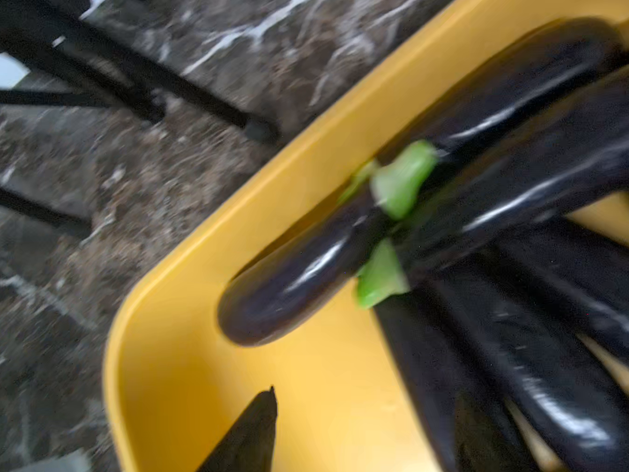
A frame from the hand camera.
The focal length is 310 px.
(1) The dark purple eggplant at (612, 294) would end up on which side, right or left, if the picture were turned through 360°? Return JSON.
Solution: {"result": "right"}
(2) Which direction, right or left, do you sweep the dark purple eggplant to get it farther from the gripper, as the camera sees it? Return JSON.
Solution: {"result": "right"}
